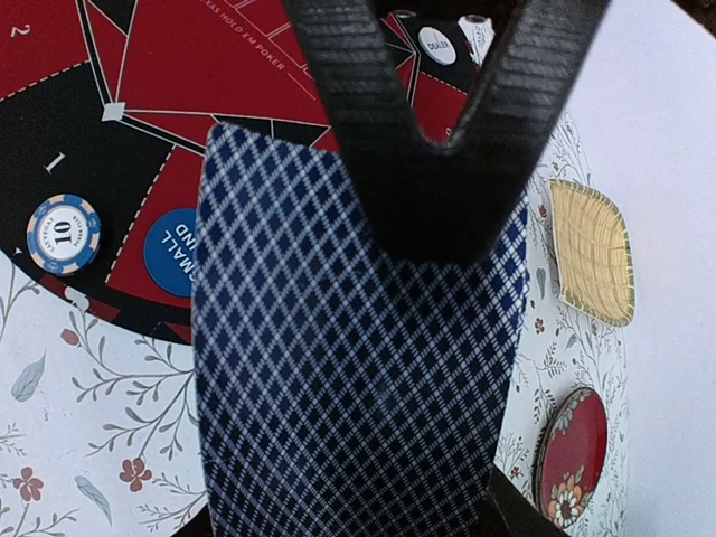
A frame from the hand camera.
Tell me which of point column 491, row 116 and point column 636, row 194 sits nearer to the lens.
=> Point column 491, row 116
Quick one: depth of point column 92, row 483, in cm?
=> 14.1cm
I'd like to know which is nearer the camera: point column 622, row 297 or point column 478, row 468.
=> Point column 478, row 468
camera distance: point column 564, row 309 less than point column 182, row 175?
=> No
